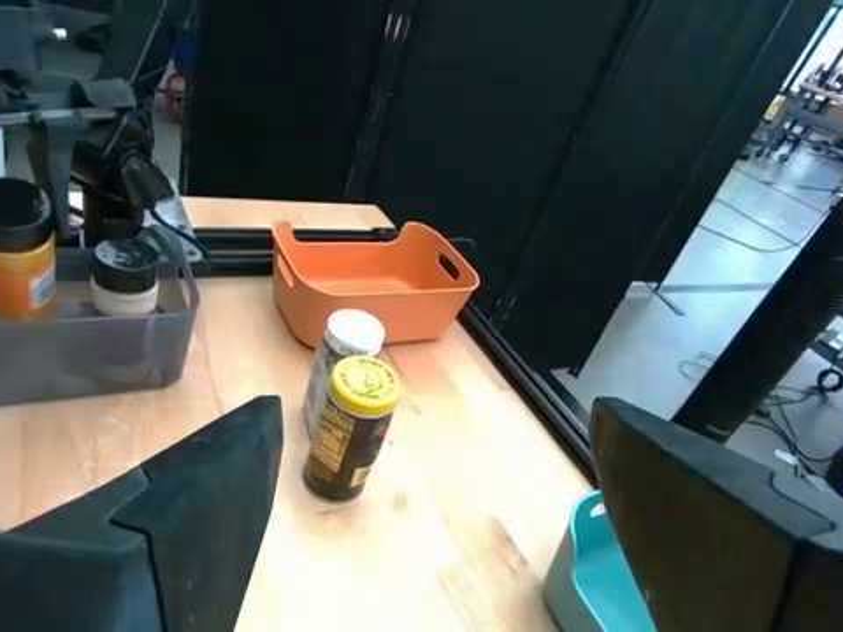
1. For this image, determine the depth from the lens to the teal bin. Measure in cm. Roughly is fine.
36
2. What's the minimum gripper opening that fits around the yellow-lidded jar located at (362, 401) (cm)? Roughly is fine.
5
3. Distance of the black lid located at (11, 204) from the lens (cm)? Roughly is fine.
36
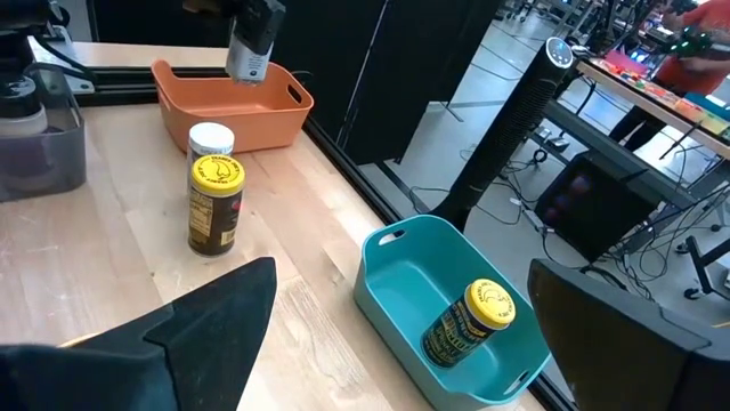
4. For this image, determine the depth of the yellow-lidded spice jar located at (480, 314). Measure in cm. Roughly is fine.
34
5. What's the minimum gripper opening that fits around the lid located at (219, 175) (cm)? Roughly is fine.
5
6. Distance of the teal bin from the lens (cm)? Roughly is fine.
49
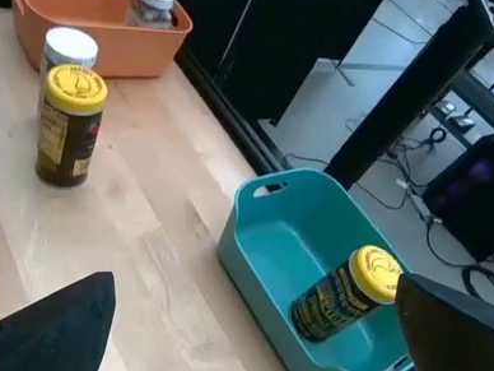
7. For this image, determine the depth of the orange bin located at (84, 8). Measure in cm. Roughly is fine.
56
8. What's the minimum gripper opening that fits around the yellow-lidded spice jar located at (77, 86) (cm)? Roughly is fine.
5
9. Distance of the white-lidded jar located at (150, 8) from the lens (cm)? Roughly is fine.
49
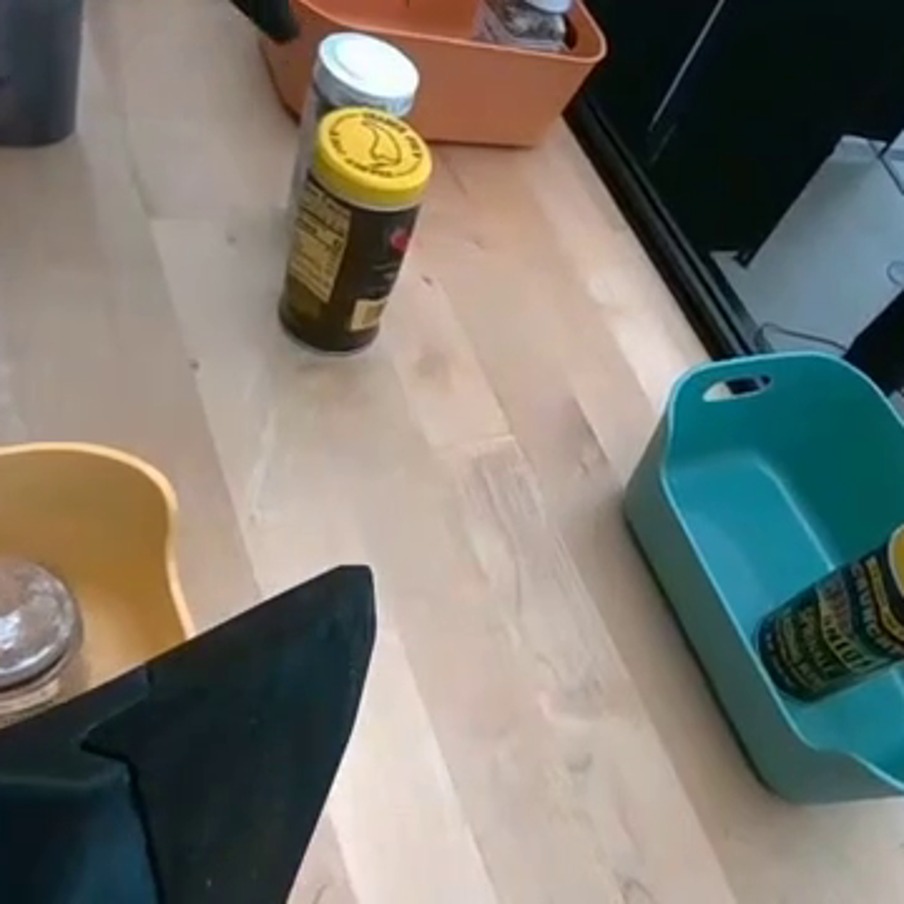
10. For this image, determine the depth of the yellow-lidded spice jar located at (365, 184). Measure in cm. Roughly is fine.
32
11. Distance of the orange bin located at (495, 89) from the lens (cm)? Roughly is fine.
50
